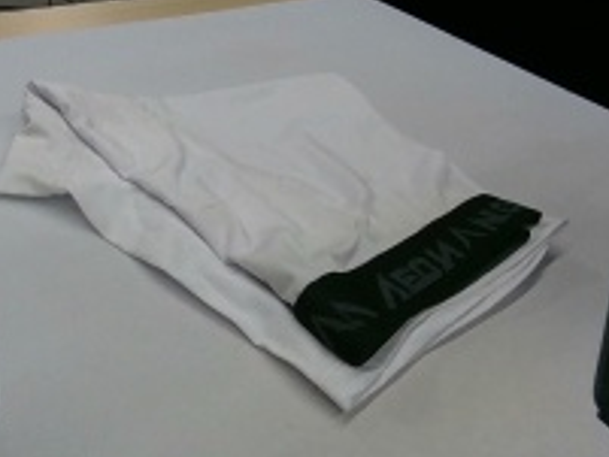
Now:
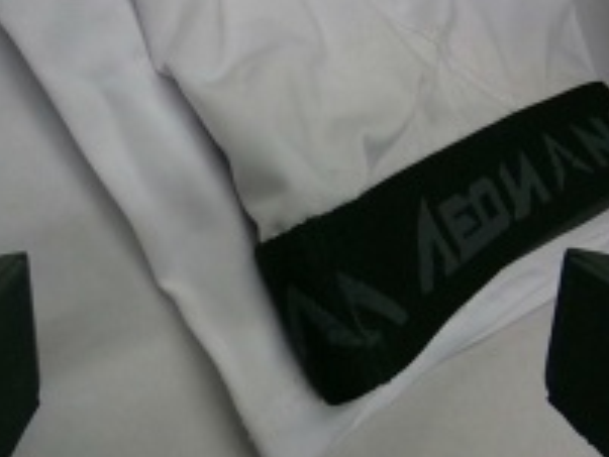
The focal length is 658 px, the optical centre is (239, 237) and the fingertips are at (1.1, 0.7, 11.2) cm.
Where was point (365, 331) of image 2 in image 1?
[352, 321]
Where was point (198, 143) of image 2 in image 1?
[253, 282]
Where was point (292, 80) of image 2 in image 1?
[287, 244]
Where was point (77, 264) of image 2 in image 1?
[214, 344]
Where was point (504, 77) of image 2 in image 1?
[413, 210]
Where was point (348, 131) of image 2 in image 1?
[322, 255]
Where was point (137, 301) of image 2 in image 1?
[248, 353]
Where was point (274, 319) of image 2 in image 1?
[313, 338]
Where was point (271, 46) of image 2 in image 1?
[272, 235]
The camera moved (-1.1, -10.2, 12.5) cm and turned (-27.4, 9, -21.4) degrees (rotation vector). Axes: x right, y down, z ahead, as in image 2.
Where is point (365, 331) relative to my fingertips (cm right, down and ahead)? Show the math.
In image 1: (352, 321)
Lens distortion: small
Corrected for the turn = (352, 321) rotated by (27.4, -9, 21.4) degrees = (272, 22)
Shift in y = 22 - 331 = -309 px
Pixels from centre = 22 - 237 = -215 px
Depth = (focal length * move down - pixels from centre * move ahead) / shift = (658 * (-10.2) - (-215) * 12.5) / (-309) = (-6711.6 - (-2687.5)) / (-309) = -4024.1 / (-309) = 13.0 cm
Right of the camera = (x - centre x) * depth / focal length = (365 - 239) * 13.0 / 658 = 2.5 cm
Down from the camera = (y - centre y) * depth / focal length = (331 - 237) * 13.0 / 658 = 1.9 cm
Offset = (right, down, depth) - fingertips = (2.5, 1.9, 13.0) - (1.1, 0.7, 11.2) = (1.4, 1.2, 1.8) cm
Is that point where the fingertips would close? maybe
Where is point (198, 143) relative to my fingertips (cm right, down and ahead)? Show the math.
In image 1: (253, 282)
Lens distortion: small
Corrected for the turn = (253, 282) rotated by (27.4, -9, 21.4) degrees = (190, -61)
Shift in y = -61 - 143 = -204 px
Pixels from centre = -61 - 237 = -298 px
Depth = (focal length * move down - pixels from centre * move ahead) / shift = (658 * (-10.2) - (-298) * 12.5) / (-204) = (-6711.6 - (-3725)) / (-204) = -2986.6 / (-204) = 14.6 cm
Right of the camera = (x - centre x) * depth / focal length = (198 - 239) * 14.6 / 658 = -0.9 cm
Down from the camera = (y - centre y) * depth / focal length = (143 - 237) * 14.6 / 658 = -2.1 cm
Offset = (right, down, depth) - fingertips = (-0.9, -2.1, 14.6) - (1.1, 0.7, 11.2) = (-2.0, -2.8, 3.4) cm
Is that point where the fingertips would close? no
